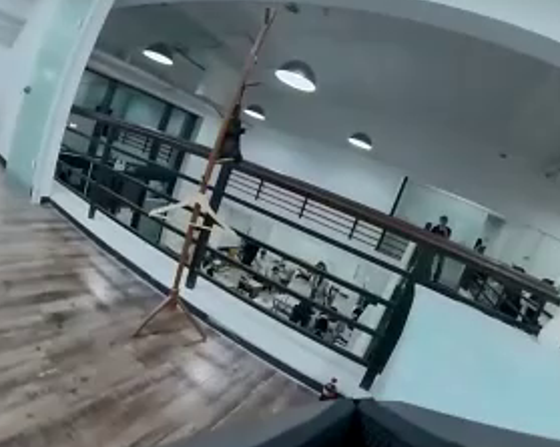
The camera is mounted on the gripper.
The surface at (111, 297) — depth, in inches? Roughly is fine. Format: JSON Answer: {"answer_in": 68}
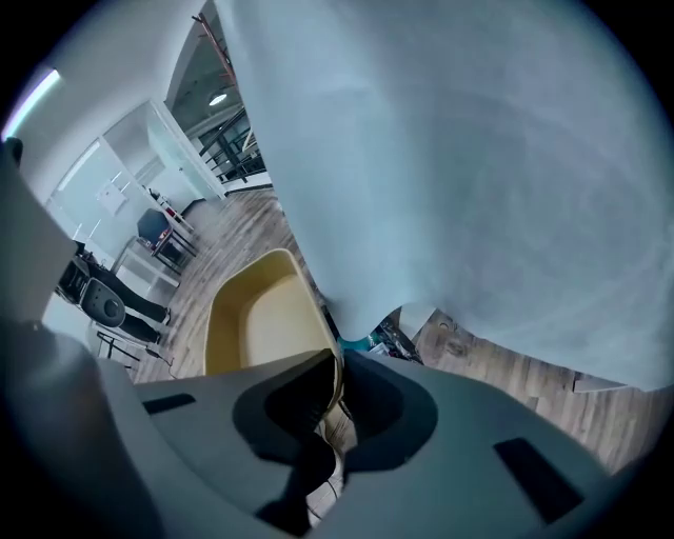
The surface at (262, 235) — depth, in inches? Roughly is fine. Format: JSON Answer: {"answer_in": 49}
